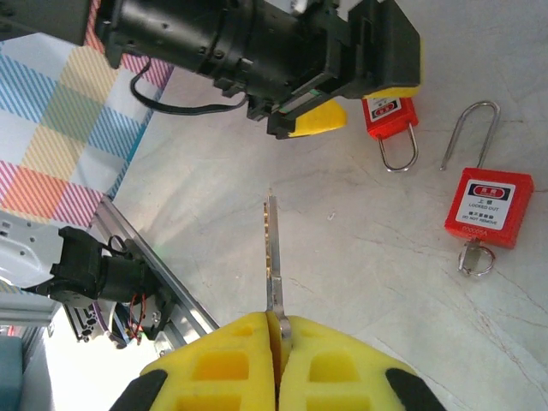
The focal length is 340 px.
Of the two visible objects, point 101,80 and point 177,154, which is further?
point 101,80

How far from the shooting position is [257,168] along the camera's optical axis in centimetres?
40.9

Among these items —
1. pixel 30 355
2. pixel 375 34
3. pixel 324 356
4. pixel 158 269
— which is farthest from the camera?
pixel 30 355

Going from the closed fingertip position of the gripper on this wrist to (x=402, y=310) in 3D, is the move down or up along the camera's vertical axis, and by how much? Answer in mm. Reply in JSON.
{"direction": "down", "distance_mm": 42}

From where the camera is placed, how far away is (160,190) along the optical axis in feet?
1.85

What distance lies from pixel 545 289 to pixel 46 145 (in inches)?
30.05

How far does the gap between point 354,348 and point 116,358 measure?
0.53 metres

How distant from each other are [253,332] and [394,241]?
0.704 ft

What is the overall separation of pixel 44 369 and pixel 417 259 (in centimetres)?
76.0

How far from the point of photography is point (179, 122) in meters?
0.59

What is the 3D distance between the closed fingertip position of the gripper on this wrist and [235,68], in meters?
0.16

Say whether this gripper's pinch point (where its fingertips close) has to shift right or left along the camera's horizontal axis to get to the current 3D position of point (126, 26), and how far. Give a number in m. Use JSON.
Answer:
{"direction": "left", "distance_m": 0.074}

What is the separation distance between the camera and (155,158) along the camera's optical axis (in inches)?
24.10

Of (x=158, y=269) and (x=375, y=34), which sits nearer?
(x=375, y=34)

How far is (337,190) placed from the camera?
1.048 feet

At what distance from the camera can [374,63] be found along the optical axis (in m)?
0.20

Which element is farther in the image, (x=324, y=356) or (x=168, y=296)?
(x=168, y=296)

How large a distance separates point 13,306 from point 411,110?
0.81 m

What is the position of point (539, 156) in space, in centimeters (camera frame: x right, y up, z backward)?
(17.7, 3.3, -21.8)

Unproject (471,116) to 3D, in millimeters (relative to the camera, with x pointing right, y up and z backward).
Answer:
(154, 69, -256)

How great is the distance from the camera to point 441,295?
23.3 centimetres

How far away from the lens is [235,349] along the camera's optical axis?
0.234ft

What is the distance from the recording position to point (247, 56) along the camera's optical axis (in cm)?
19.5

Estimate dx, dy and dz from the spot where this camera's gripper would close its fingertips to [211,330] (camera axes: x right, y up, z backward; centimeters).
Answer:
(-6.7, -10.4, -28.6)

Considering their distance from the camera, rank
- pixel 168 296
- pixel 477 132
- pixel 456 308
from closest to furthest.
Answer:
pixel 456 308 → pixel 477 132 → pixel 168 296

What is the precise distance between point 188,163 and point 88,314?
314mm

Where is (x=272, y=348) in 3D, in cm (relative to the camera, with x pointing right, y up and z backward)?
(0.1, -3.1, -7.3)
